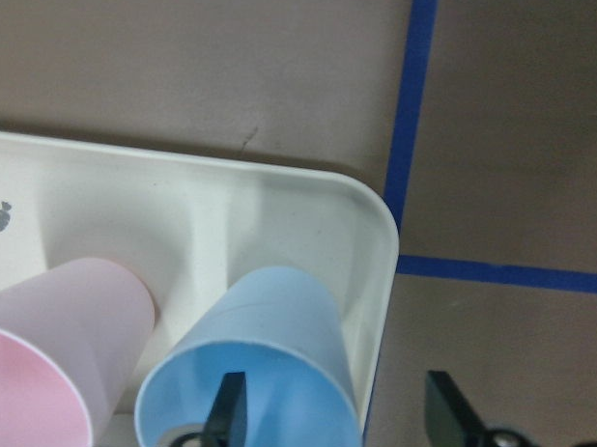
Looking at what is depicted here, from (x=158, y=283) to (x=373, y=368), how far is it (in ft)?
0.388

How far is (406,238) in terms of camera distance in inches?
8.42

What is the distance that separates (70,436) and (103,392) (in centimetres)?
3.2

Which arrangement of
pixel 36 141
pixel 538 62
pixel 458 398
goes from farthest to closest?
pixel 36 141, pixel 538 62, pixel 458 398

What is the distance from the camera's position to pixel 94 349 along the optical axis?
0.568ft

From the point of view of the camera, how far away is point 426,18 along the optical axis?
18.3 cm

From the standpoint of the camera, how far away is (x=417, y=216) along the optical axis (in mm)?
210

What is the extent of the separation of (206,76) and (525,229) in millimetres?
161

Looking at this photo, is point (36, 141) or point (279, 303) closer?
point (279, 303)

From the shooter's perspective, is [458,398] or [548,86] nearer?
[458,398]

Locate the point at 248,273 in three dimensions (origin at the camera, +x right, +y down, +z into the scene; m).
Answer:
(-0.025, 0.025, 0.221)

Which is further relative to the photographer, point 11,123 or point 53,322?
point 11,123

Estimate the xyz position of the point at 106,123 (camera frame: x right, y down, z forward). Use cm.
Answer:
(-8.9, -4.7, 21.0)

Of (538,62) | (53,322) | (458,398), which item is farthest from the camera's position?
(538,62)

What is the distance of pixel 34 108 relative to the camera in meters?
0.212

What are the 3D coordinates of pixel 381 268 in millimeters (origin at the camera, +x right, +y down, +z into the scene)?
(39, 22, 211)

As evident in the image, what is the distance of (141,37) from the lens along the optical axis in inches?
7.74

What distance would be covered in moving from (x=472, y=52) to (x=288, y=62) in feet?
0.254

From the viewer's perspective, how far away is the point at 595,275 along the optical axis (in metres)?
0.209

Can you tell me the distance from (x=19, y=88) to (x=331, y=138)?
14.7 centimetres

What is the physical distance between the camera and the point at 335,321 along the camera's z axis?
202 millimetres

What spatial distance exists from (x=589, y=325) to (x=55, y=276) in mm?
251

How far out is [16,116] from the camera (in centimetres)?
21.4
